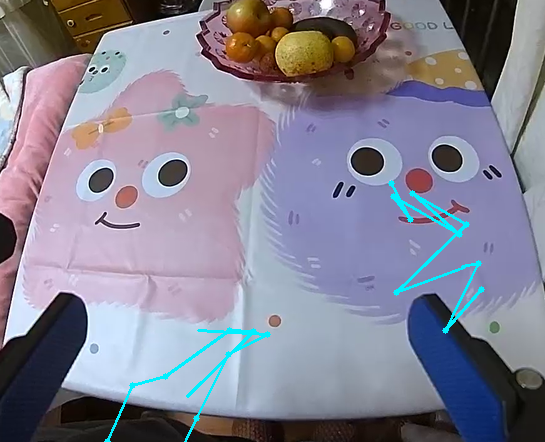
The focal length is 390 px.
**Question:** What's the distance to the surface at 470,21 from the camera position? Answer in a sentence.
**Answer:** The distance between the lens and the surface at 470,21 is 68.1 cm.

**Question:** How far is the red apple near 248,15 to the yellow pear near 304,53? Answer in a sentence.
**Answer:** The red apple near 248,15 and the yellow pear near 304,53 are 13.2 cm apart.

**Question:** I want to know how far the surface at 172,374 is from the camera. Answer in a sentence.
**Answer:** The estimated depth of the surface at 172,374 from the camera is 36.8 cm.

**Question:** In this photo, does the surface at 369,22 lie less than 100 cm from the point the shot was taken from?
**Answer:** yes

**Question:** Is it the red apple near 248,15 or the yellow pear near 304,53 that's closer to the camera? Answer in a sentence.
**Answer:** Comparing the red apple near 248,15 with the yellow pear near 304,53, the nearer to the camera is the yellow pear.

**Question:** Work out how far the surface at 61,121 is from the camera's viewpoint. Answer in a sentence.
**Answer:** Measured from the camera, the surface at 61,121 is 78.3 cm away.

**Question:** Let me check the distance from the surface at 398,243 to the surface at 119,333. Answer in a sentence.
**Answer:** The surface at 119,333 lies at a distance from the surface at 398,243 of about 32.1 cm.

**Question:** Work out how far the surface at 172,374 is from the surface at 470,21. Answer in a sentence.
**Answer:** The segment joining the surface at 172,374 and the surface at 470,21 has a length of 86.3 cm.

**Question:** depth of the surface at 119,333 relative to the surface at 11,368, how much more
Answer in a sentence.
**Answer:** The surface at 119,333 is farther from the camera than the surface at 11,368 by 32.0 cm.

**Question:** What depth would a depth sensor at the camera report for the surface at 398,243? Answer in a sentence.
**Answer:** In camera coordinates, the surface at 398,243 has a depth of 39.1 cm.

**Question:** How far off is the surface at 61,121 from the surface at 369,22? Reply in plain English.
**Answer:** Straight-line distance, the surface at 369,22 to the surface at 61,121: 70.8 cm.

